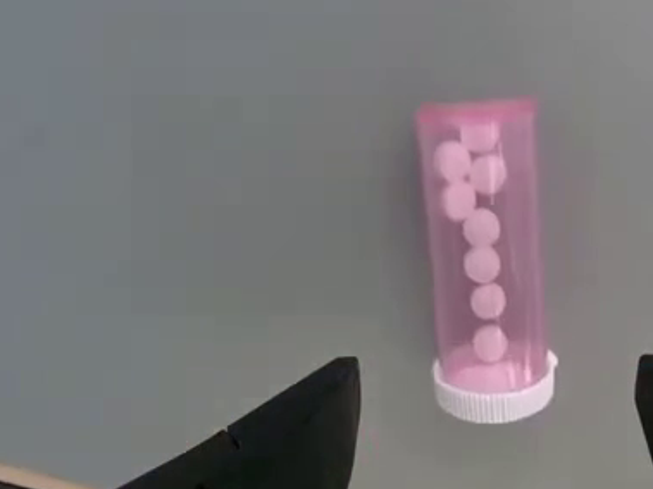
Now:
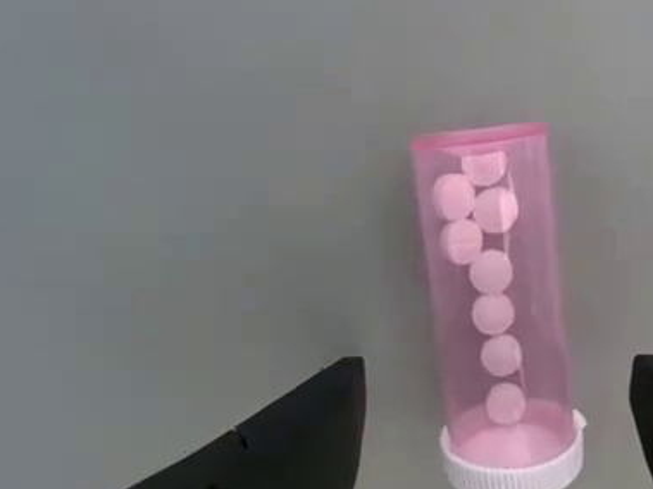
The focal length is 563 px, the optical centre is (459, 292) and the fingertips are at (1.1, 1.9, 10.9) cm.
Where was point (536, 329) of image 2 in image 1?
[518, 280]
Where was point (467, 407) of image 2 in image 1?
[457, 344]
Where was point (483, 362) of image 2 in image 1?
[472, 306]
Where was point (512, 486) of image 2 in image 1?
[492, 409]
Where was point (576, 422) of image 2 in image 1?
[549, 360]
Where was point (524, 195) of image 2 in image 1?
[513, 164]
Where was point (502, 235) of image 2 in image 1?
[492, 196]
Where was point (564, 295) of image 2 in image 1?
[546, 253]
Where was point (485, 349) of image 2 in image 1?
[475, 295]
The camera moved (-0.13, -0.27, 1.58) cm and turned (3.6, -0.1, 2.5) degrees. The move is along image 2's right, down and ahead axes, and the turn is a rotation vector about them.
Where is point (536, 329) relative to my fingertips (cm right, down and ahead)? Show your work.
In image 1: (518, 280)
Lens distortion: small
Corrected for the turn = (518, 280) rotated by (-3.6, 0.1, -2.5) degrees = (519, 313)
Shift in x = 519 - 536 = -17 px
Pixels from centre = 519 - 459 = 60 px
Depth = (focal length × move right - pixels from centre × move ahead) / shift = (563 × (-0.13) - 60 × 1.58) / (-17) = (-73.19 - 94.8) / (-17) = -167.99 / (-17) = 9.9 cm
Right of the camera = (x - centre x) × depth / focal length = (536 - 459) × 9.9 / 563 = 1.4 cm
Down from the camera = (y - centre y) × depth / focal length = (329 - 292) × 9.9 / 563 = 0.7 cm
Offset = (right, down, depth) - fingertips = (1.4, 0.7, 9.9) - (1.1, 1.9, 10.9) = (0.3, -1.2, -1.0) cm
Between the fingers? maybe
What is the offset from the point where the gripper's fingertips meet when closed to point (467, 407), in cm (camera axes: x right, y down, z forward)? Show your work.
In image 1: (457, 344)
Lens distortion: small
Corrected for the turn = (457, 344) rotated by (-3.6, 0.1, -2.5) degrees = (461, 380)
Shift in y = 380 - 407 = -27 px
Pixels from centre = 380 - 292 = 88 px
Depth = (focal length × move down - pixels from centre × move ahead) / shift = (563 × (-0.27) - 88 × 1.58) / (-27) = (-152.01 - 139.04) / (-27) = -291.05 / (-27) = 10.8 cm
Right of the camera = (x - centre x) × depth / focal length = (467 - 459) × 10.8 / 563 = 0.2 cm
Down from the camera = (y - centre y) × depth / focal length = (407 - 292) × 10.8 / 563 = 2.2 cm
Offset = (right, down, depth) - fingertips = (0.2, 2.2, 10.8) - (1.1, 1.9, 10.9) = (-0.9, 0.3, -0.1) cm
Between the fingers? yes
